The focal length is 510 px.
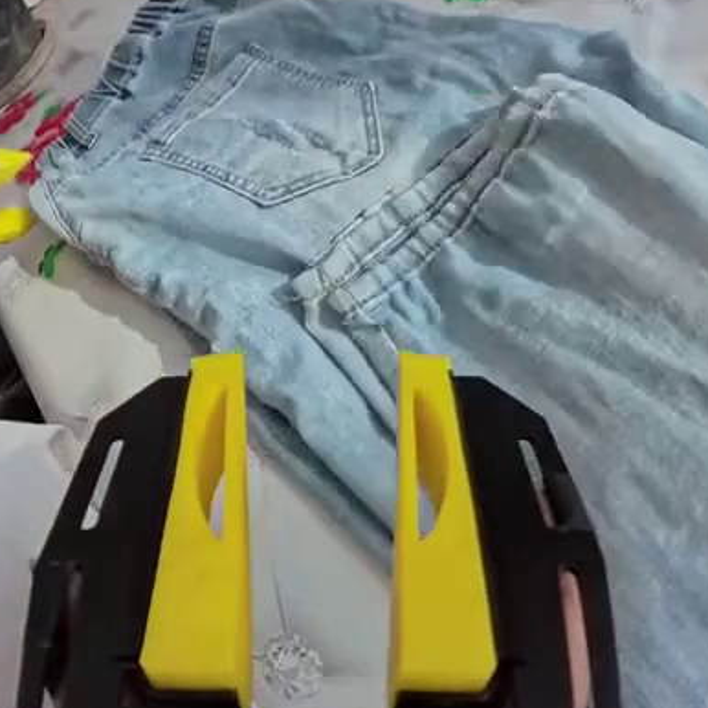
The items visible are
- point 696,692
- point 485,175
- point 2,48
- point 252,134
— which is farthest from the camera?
point 2,48

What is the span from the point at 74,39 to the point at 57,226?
0.531 meters

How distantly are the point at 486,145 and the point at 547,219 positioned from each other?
72 mm

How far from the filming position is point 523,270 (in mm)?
314

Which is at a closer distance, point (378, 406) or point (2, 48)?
point (378, 406)

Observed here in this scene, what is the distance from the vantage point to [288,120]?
0.416m

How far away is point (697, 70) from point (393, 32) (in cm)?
26.3

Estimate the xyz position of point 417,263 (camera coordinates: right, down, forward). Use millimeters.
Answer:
(42, -60, 340)

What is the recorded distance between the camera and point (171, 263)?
1.265 feet

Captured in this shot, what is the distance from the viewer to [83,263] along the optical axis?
0.475 meters

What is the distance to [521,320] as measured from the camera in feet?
0.986

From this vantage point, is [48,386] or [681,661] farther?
[48,386]

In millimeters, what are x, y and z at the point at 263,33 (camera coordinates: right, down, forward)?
(-81, -308, 438)

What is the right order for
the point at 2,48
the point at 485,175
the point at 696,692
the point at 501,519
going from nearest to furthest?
the point at 501,519 → the point at 696,692 → the point at 485,175 → the point at 2,48

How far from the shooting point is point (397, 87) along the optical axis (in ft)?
1.308

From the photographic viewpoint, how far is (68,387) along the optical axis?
42.2 centimetres

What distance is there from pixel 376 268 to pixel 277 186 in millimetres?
119

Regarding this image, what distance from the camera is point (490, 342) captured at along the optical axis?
1.011 ft

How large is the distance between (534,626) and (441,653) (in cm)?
1.4

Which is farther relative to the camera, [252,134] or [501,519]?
[252,134]

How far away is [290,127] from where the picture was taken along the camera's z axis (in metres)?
0.413

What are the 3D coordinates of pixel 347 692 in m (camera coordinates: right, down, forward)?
(0.000, 0.197, 0.263)

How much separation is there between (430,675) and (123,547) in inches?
1.91
